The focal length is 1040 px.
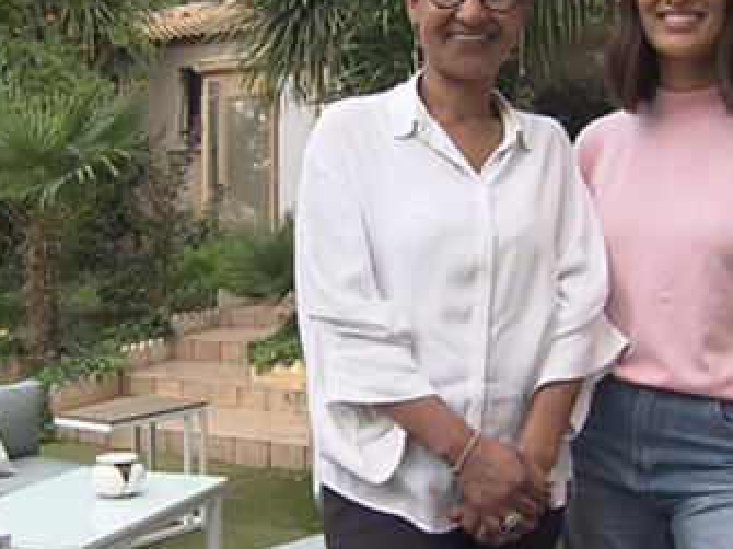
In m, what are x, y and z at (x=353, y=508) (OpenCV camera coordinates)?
(-0.02, 0.34, 1.50)

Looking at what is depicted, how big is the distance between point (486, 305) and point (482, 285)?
1.2 inches

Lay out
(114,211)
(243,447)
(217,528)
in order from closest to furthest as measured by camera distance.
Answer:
(217,528) < (243,447) < (114,211)

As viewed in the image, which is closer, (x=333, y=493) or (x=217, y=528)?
(x=333, y=493)

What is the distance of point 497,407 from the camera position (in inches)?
59.9

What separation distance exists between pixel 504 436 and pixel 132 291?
8.42m

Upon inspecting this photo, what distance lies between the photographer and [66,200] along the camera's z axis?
7.92 m

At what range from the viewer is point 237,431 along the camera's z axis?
22.3 feet

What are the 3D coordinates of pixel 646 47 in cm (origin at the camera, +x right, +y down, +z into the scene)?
(46, -37, 169)

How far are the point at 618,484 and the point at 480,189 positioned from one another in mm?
509

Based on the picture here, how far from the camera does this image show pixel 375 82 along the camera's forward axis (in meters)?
7.51

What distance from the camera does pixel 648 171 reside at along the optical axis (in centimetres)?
165

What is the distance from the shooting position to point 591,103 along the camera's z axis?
30.3ft

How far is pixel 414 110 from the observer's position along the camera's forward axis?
5.25ft

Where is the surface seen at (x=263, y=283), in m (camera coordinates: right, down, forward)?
(-0.87, 0.07, 8.84)

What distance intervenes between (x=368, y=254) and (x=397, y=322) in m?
0.12

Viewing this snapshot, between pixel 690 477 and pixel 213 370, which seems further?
pixel 213 370

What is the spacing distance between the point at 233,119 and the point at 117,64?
1537mm

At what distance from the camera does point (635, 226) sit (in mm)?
1612

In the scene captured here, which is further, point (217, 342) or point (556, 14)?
point (217, 342)

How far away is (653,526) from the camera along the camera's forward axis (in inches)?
63.6

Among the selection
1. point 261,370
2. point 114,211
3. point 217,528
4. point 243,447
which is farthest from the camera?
point 114,211

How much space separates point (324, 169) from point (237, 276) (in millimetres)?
7462
